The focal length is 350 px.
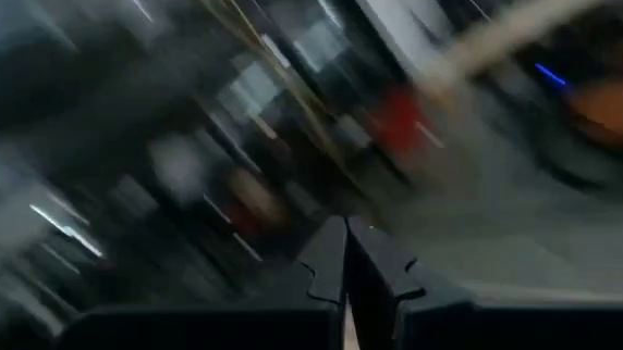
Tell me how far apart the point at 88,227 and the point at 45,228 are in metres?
0.294

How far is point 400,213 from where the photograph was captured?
2839 millimetres

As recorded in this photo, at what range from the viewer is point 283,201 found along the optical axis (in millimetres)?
3204

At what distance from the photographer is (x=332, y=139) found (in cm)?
334.7

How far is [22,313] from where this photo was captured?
2.677 m

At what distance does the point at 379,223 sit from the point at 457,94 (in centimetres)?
147.2

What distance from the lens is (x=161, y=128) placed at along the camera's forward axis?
2922 millimetres

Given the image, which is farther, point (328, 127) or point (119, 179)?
point (328, 127)

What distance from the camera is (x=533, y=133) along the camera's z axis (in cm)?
243.1

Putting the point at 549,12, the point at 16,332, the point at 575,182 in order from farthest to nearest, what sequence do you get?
the point at 16,332
the point at 549,12
the point at 575,182

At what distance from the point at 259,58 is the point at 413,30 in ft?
4.710

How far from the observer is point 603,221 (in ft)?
5.102

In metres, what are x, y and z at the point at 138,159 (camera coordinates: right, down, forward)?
(-1.402, -0.129, 2.874)

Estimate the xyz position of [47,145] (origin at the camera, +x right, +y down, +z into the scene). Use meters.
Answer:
(-2.017, -0.229, 2.692)

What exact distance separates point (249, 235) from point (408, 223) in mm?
1362

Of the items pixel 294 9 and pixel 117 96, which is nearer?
pixel 117 96

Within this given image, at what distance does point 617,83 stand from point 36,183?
3863mm

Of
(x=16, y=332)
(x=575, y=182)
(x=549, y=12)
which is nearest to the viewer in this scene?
(x=575, y=182)

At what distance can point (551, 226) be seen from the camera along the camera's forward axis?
1.722m

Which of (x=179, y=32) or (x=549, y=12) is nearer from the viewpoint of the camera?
(x=549, y=12)

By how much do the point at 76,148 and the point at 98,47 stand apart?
81.9 centimetres

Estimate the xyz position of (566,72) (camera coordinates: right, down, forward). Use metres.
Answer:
(1.589, -0.640, 2.152)

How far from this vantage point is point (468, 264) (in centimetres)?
186.4
